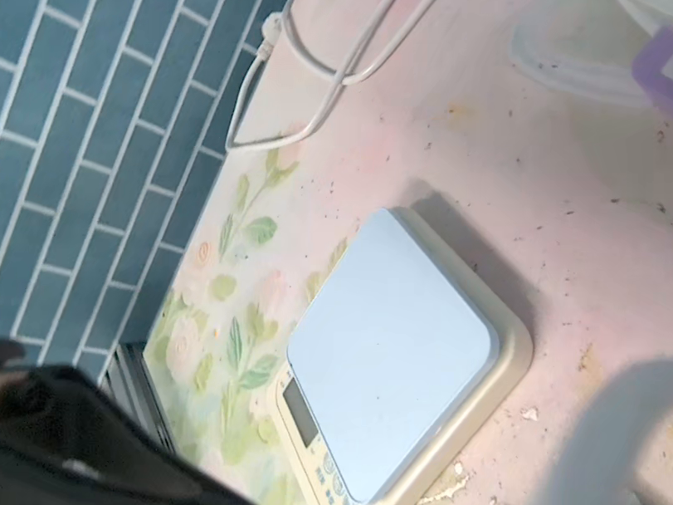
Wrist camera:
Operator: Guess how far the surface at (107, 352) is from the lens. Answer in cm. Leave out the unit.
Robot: 71.1
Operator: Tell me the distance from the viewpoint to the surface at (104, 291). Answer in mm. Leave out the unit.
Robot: 677
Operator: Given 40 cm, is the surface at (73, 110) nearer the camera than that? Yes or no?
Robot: No.
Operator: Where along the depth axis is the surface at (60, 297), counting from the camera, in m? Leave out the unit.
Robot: 0.648
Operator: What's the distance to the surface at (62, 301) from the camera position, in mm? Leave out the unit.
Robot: 652
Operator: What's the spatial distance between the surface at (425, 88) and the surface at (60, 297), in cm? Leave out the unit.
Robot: 49.2
